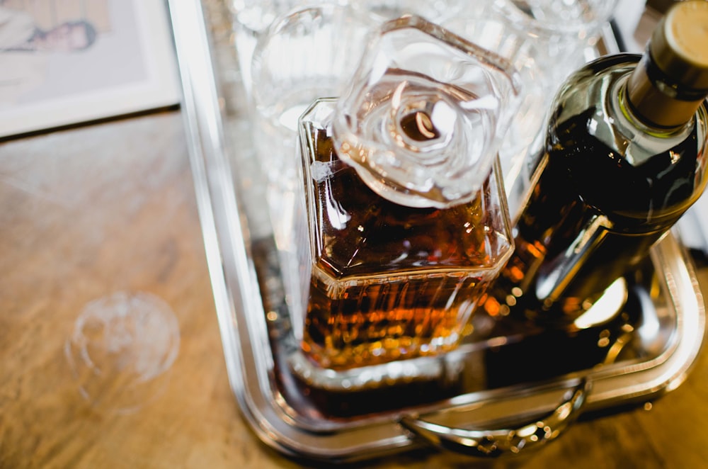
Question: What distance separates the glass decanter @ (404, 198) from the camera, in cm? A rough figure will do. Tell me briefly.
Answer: It's roughly 40 cm from the lens.

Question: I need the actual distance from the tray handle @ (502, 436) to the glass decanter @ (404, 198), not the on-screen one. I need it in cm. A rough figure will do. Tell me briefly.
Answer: They're about 18 cm apart.

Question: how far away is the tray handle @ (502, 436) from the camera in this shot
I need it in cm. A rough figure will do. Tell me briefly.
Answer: Its depth is about 51 cm.

